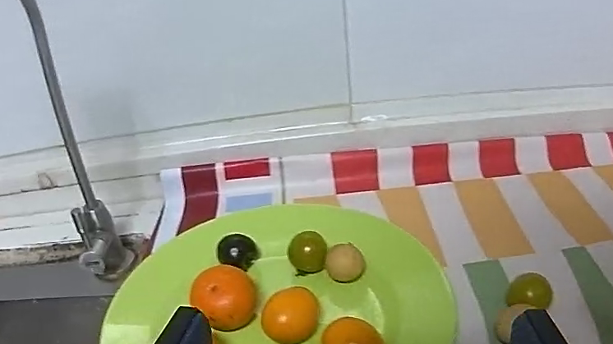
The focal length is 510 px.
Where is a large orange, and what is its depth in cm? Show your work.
Location: (223, 291)
Opposite edges: (201, 271), (250, 320)
Size in pixels = √((250 - 201)² + (320 - 271)²) = 69 px
Real size ≈ 4.2 cm
Depth = focal length × real size / size in pixels = 510 × 4.2 / 69 = 31.0 cm
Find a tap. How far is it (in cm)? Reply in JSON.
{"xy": [103, 254], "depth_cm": 34.8}
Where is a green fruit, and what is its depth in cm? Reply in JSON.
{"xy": [532, 291], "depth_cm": 29.4}
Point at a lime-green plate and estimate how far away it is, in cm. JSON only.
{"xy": [405, 299], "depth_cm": 30.6}
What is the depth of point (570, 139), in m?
0.469
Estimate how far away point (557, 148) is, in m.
0.464
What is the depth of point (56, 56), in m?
0.379
